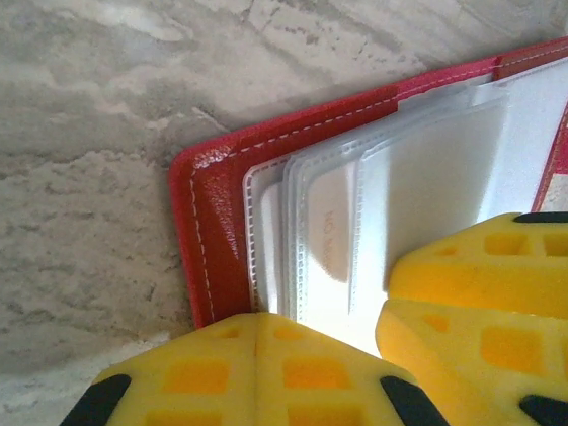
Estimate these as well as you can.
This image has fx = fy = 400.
Check whether the end effector's approach axis comes within 0.52 in of the pale credit card @ (335,232).
No
How far away along the pointing direction is the pale credit card @ (335,232) from the gripper fingertips? I need it in inches. Number only.
0.4
